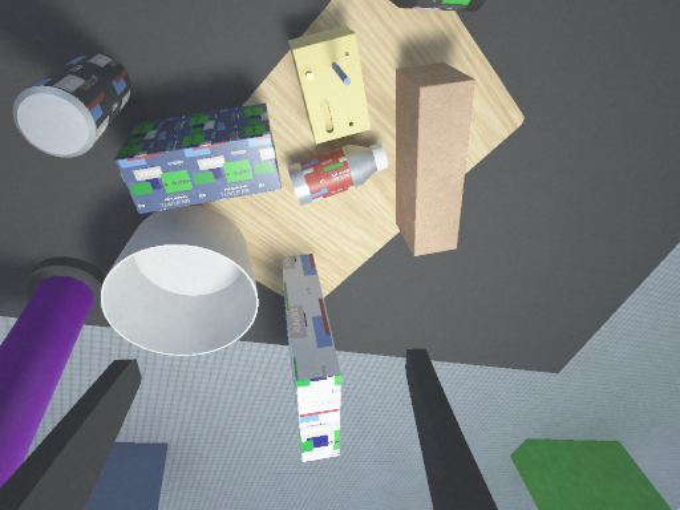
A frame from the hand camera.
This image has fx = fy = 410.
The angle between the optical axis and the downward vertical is 38°.
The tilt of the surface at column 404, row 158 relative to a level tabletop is 90°.
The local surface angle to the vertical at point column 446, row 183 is 90°.
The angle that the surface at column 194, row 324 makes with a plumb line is 6°.
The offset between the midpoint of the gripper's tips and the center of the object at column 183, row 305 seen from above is 9 inches.
